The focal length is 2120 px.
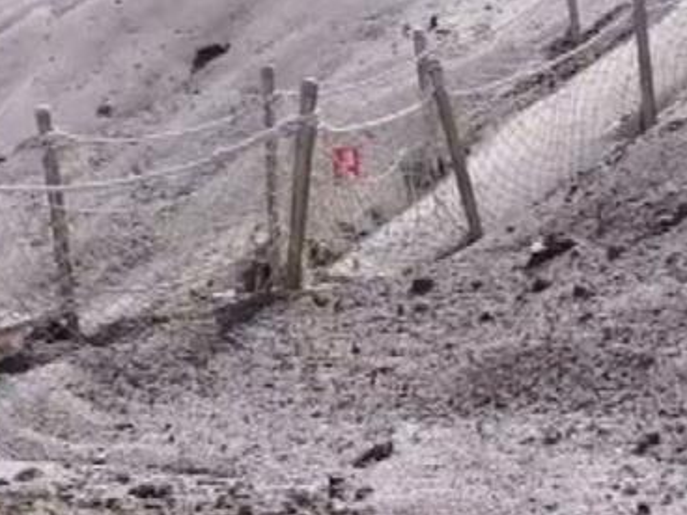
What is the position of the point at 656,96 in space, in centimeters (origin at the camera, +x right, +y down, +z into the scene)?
(207, -107, 1400)

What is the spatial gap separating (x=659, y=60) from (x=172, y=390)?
238 inches

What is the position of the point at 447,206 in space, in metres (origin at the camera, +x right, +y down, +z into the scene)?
(0.64, -0.32, 13.16)

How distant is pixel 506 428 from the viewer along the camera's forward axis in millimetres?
8417

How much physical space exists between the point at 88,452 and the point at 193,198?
710 centimetres

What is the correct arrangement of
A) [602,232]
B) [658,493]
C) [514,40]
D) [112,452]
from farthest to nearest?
[514,40], [602,232], [112,452], [658,493]

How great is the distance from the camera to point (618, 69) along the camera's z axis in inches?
591

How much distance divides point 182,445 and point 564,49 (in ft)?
29.5

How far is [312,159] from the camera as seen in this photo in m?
11.8

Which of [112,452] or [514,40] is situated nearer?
[112,452]

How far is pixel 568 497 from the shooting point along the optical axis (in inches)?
289

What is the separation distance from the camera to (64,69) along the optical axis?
24494 mm

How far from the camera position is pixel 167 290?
12638 mm

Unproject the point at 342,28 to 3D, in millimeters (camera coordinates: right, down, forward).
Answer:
(-10, -2431, 22488)

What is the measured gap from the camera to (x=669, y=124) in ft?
41.1

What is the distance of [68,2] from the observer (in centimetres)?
2712

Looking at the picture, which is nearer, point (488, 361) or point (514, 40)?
point (488, 361)

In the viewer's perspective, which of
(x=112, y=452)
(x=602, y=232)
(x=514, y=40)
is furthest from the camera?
(x=514, y=40)

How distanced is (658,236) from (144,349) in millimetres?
2578

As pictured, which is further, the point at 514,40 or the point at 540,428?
the point at 514,40

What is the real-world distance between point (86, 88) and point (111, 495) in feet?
52.9

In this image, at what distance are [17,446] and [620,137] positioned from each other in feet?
18.4

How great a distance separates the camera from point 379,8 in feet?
74.4
